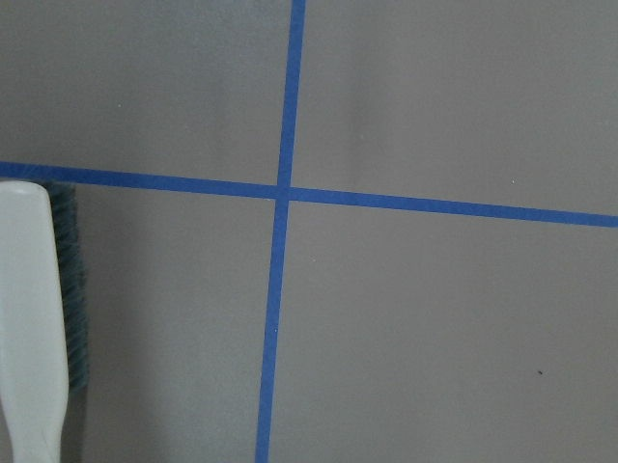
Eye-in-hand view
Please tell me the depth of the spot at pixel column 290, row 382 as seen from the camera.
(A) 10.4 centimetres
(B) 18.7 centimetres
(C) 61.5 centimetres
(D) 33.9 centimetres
D

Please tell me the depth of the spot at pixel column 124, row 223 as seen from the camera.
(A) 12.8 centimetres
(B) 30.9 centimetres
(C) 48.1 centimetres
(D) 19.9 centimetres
B

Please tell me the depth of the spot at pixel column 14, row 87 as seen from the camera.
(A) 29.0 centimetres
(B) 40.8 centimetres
A

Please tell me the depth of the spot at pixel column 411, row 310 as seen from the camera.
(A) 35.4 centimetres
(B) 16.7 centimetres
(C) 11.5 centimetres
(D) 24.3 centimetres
A

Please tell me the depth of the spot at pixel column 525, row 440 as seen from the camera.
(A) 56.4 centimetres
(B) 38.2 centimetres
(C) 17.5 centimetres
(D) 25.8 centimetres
B

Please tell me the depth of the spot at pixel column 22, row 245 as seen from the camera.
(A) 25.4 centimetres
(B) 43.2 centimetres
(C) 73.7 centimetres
A

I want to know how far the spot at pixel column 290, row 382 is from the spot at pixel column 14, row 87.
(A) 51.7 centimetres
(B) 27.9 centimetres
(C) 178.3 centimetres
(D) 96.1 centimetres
B

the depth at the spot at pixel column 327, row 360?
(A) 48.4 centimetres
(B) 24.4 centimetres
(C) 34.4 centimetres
C

